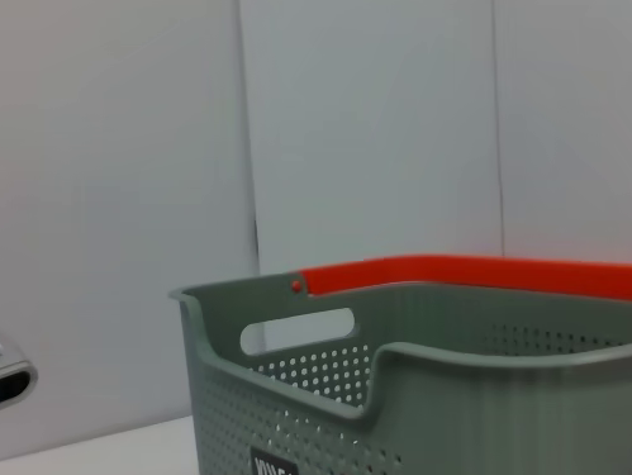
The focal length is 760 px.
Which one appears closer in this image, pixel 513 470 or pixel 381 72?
pixel 513 470

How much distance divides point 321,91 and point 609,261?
1.230ft

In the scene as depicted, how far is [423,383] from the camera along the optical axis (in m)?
0.319

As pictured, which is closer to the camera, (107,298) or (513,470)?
(513,470)

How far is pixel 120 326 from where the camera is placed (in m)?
0.881

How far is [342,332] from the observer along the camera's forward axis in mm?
851

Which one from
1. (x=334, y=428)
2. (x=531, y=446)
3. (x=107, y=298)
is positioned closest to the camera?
(x=531, y=446)

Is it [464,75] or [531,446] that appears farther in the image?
[464,75]

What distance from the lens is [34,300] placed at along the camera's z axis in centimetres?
83.1

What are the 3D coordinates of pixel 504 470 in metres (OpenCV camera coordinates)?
(0.072, 0.090, 0.299)

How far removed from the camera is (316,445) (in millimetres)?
396

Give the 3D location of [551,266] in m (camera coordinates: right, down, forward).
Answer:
(0.175, 0.022, 0.579)

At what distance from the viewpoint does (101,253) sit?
86.7 centimetres

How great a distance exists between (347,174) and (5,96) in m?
0.371

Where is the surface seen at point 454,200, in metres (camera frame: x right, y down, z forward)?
(0.121, -0.032, 0.676)

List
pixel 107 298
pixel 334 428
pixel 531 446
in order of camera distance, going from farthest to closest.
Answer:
pixel 107 298, pixel 334 428, pixel 531 446

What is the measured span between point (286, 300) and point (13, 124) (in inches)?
15.19

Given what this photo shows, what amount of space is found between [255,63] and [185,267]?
0.259 meters

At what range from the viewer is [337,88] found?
2.604ft

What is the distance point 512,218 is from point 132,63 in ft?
1.580

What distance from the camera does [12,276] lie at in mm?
818

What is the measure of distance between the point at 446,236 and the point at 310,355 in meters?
0.162

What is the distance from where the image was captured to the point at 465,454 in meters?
0.309
